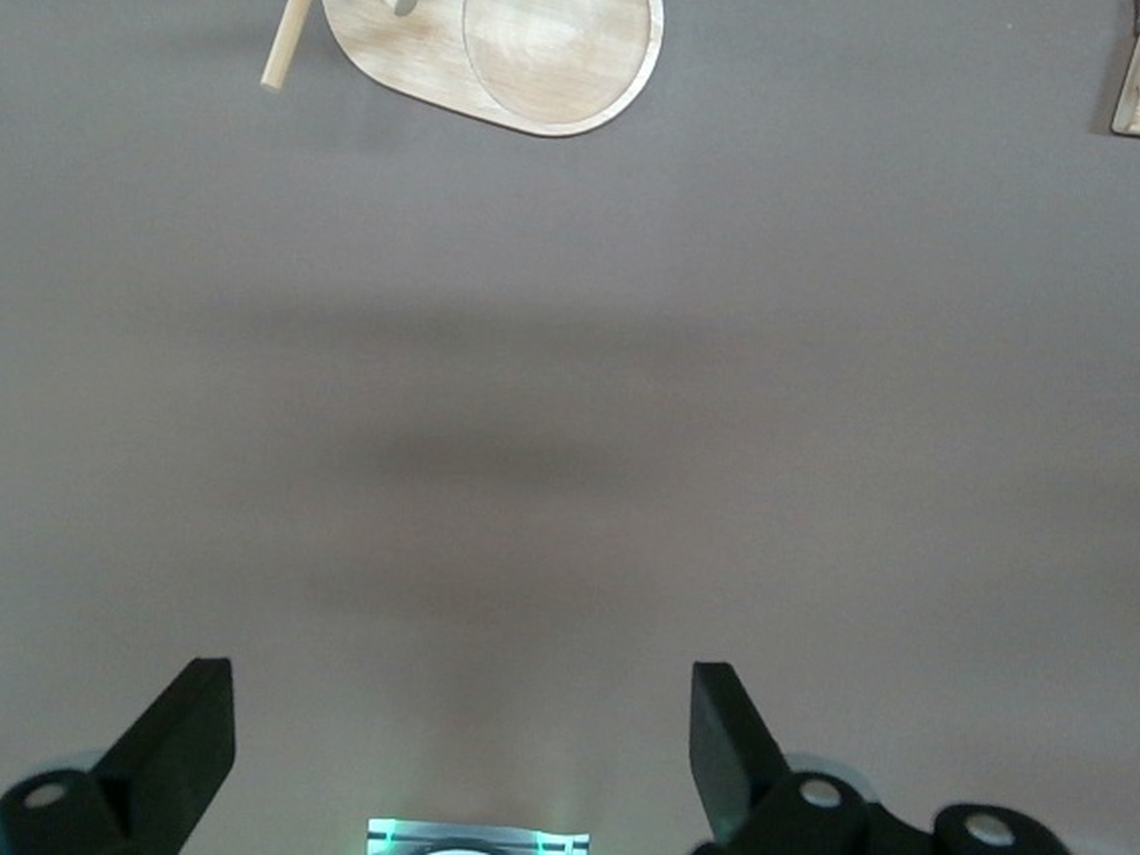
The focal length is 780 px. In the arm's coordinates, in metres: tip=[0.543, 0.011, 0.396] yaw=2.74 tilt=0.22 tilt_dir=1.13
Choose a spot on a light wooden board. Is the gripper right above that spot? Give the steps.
Light wooden board: pixel (533, 33)
Going straight down, the gripper lands at: (504, 298)
Offset right in the picture ~ 0.022 m
Offset up in the picture ~ 0.170 m
Picture right, in the arm's axes = (cos(yaw), sin(yaw)) = (cos(2.74), sin(2.74)) = (-0.920, 0.391)
Picture up, in the arm's axes = (-sin(yaw), cos(yaw)) = (-0.391, -0.920)
Move = offset right * picture right + offset up * picture up = 0.022 * (-0.920, 0.391) + 0.170 * (-0.391, -0.920) = (-0.087, -0.148) m
Target = tip + move = (0.543, 0.011) + (-0.087, -0.148) = (0.456, -0.137) m
Distance to move = sqrt((-0.087)**2 + (-0.148)**2) = 0.172 m
Lined up (within 0.02 m)? 0.172 >= 0.02, so no
